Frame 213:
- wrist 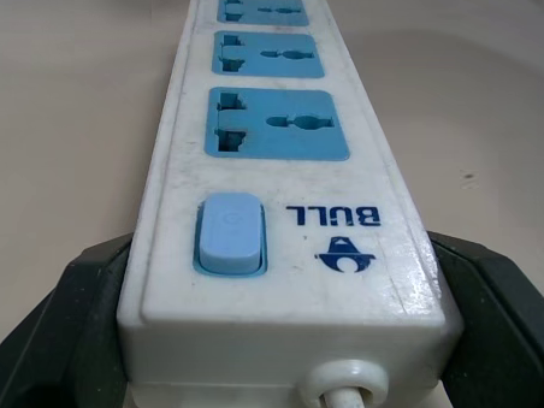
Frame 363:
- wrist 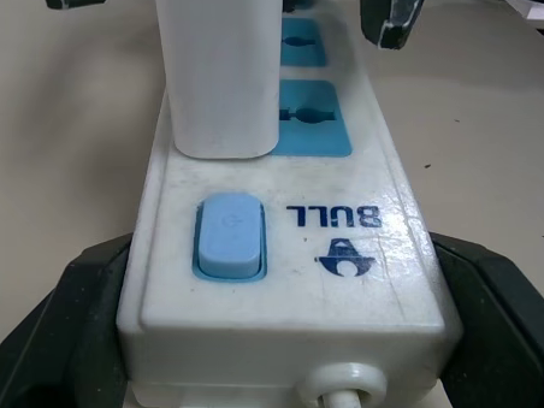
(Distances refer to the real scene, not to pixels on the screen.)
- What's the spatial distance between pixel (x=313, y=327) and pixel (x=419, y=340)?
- I'd say 0.7 inches.
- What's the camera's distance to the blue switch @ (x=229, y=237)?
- About 3.3 inches from the camera.
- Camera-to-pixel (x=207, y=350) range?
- It's roughly 3.1 inches from the lens.
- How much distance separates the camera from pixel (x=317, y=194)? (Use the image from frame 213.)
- 3.9 inches.
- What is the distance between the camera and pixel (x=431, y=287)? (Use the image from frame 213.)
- Pixel (x=431, y=287) sits about 3.3 inches away.
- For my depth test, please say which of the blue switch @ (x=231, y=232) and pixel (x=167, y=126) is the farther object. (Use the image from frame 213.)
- Pixel (x=167, y=126).
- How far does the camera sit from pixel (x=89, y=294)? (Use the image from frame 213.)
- 2.7 inches or so.
